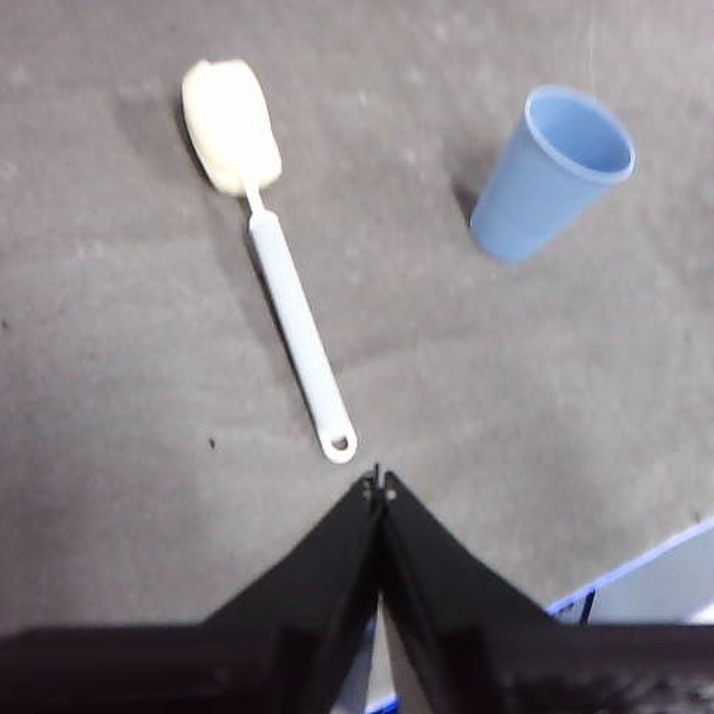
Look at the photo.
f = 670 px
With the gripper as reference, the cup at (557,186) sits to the right.
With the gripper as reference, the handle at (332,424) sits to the left.
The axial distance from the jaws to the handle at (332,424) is 23.2 centimeters.
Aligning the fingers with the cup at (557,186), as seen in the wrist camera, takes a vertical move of 2.3 centimeters up.
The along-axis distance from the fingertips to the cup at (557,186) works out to 32.4 centimeters.
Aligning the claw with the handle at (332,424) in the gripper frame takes 2.6 centimeters left and 9.9 centimeters down.
